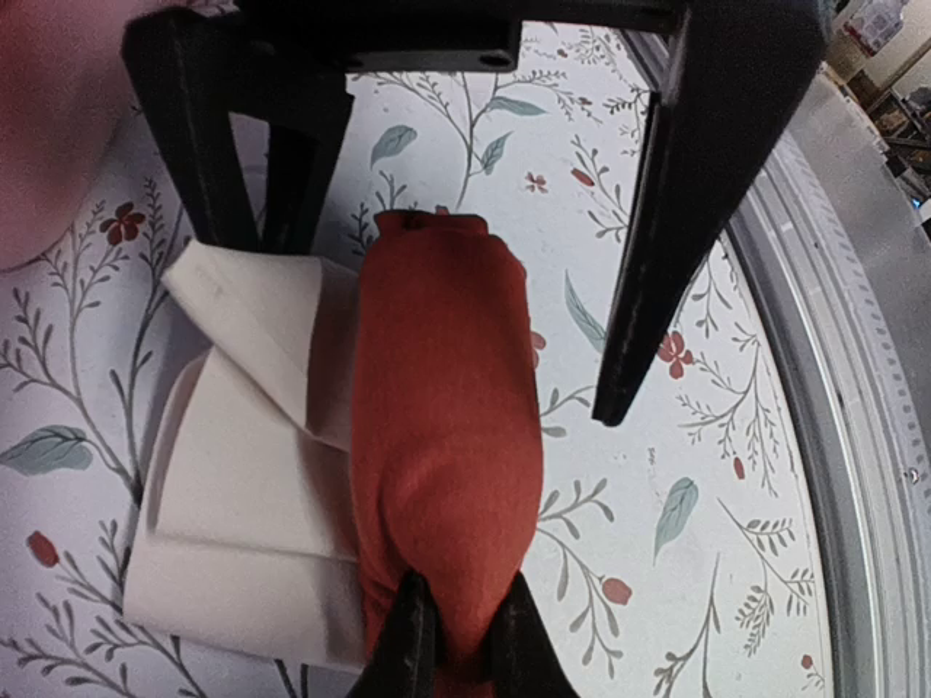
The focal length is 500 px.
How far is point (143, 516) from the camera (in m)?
0.090
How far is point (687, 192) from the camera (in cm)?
6.2
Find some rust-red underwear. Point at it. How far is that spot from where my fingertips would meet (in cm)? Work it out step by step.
Where the fingertips would meet: pixel (462, 592), depth: about 9.4 cm
Rust-red underwear: pixel (437, 436), depth: about 8.7 cm
Forward = object depth - fingertip depth = 8.7 - 9.4 = -0.7 cm
Right of the fingertips: about -0.5 cm
Down from the fingertips: about -3.5 cm
Total distance = sqrt(forward^2 + right^2 + down^2) = sqrt((-0.7)^2 + (-0.5)^2 + (-3.5)^2) = 3.6 cm
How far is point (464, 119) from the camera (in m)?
0.182
